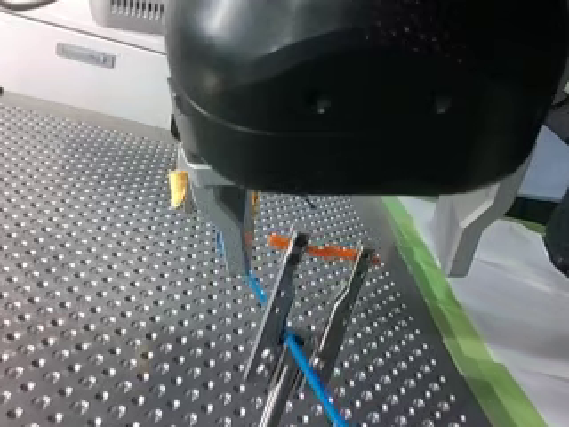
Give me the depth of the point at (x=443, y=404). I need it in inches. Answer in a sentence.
In camera coordinates, the point at (x=443, y=404) has a depth of 15.2 in.
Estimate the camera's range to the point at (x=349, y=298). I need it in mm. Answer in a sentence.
The camera is separated from the point at (x=349, y=298) by 189 mm.
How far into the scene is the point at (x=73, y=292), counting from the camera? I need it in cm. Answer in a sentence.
From where the picture was taken, the point at (x=73, y=292) is about 39.1 cm away.
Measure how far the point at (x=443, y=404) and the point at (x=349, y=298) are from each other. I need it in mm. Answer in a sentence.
The estimated distance from the point at (x=349, y=298) to the point at (x=443, y=404) is 243 mm.
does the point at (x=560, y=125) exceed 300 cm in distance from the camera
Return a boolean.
false
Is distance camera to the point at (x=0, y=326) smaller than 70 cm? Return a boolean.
true
